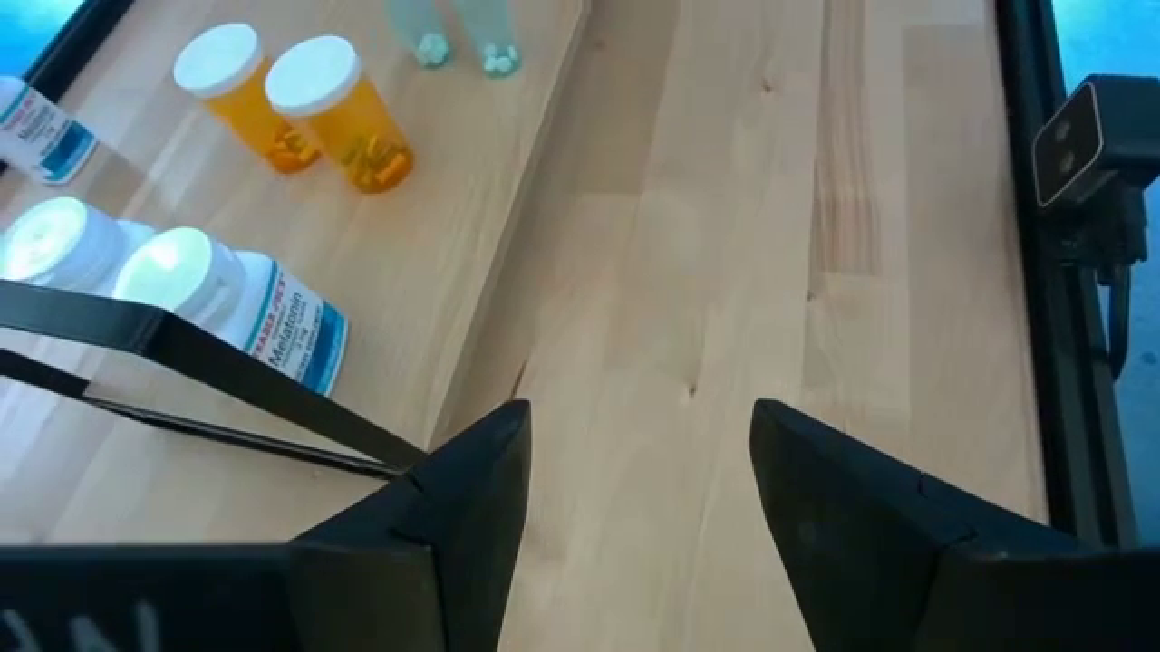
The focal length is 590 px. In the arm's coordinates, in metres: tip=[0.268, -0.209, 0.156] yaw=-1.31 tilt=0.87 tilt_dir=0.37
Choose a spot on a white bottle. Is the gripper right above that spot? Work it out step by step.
White bottle: pixel (220, 287)
Spot straight below the gripper: (660, 563)
Offset right in the image ~ -0.146 m
Offset up in the image ~ 0.078 m
Image right, in the arm's axes = (cos(yaw), sin(yaw)) = (cos(-1.31), sin(-1.31)) = (0.258, -0.966)
Image up, in the arm's axes = (-sin(yaw), cos(yaw)) = (0.966, 0.258)
Move = offset right * image right + offset up * image up = -0.146 * (0.258, -0.966) + 0.078 * (0.966, 0.258) = (0.038, 0.161) m
Target = tip + move = (0.268, -0.209) + (0.038, 0.161) = (0.306, -0.048) m
Length of the move = sqrt(0.038**2 + 0.161**2) = 0.165 m
Lined up (within 0.02 m)? 0.165 >= 0.02, so no
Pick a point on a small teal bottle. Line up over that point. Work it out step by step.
Small teal bottle: pixel (501, 60)
Spot straight below the gripper: (660, 563)
Offset right in the image ~ -0.071 m
Offset up in the image ~ 0.262 m
Image right, in the arm's axes = (cos(yaw), sin(yaw)) = (cos(-1.31), sin(-1.31)) = (0.258, -0.966)
Image up, in the arm's axes = (-sin(yaw), cos(yaw)) = (0.966, 0.258)
Move = offset right * image right + offset up * image up = -0.071 * (0.258, -0.966) + 0.262 * (0.966, 0.258) = (0.235, 0.136) m
Target = tip + move = (0.268, -0.209) + (0.235, 0.136) = (0.503, -0.073) m
Length of the move = sqrt(0.235**2 + 0.136**2) = 0.272 m
Lined up to begin with (within 0.02 m)? 0.272 >= 0.02, so no
